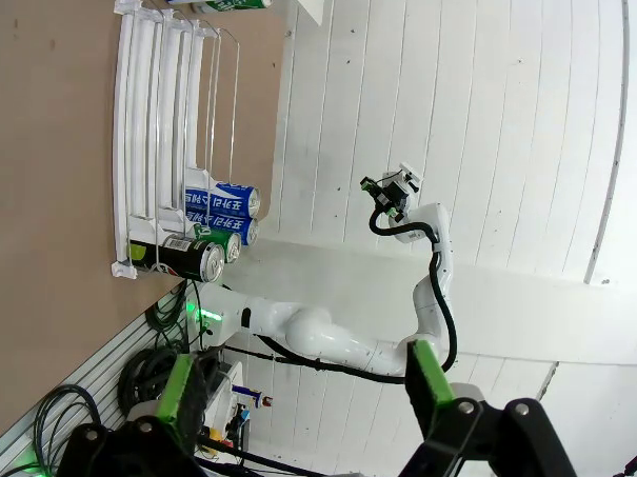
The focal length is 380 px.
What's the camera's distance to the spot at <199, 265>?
0.48m

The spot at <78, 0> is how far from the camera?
0.31m

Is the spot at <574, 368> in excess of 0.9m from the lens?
Yep

